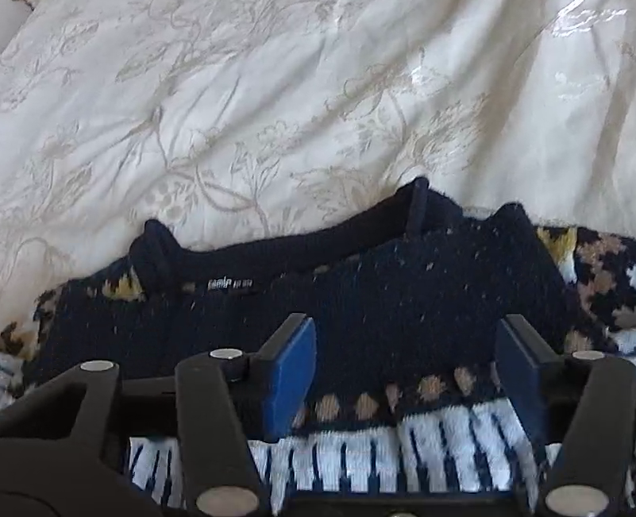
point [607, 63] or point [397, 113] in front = Point [607, 63]
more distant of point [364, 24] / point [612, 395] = Point [364, 24]
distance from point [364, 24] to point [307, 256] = 20.5 centimeters
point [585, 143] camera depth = 26.3 centimeters
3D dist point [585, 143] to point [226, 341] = 20.4 centimeters
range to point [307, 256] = 30.7 centimeters
